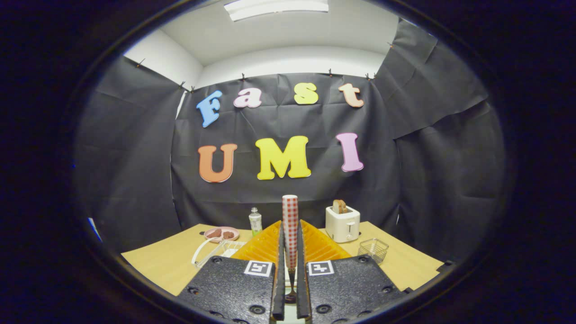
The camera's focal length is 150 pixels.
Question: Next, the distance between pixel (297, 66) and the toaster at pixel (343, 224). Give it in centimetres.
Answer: 152.0 centimetres

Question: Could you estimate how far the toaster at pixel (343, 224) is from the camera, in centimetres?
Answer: 58.2 centimetres

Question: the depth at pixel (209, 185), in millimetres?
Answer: 910 millimetres

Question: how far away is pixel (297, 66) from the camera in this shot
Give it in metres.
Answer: 1.099 metres

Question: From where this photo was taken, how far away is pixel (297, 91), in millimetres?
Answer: 1037 millimetres

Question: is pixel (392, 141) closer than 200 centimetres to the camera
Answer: Yes

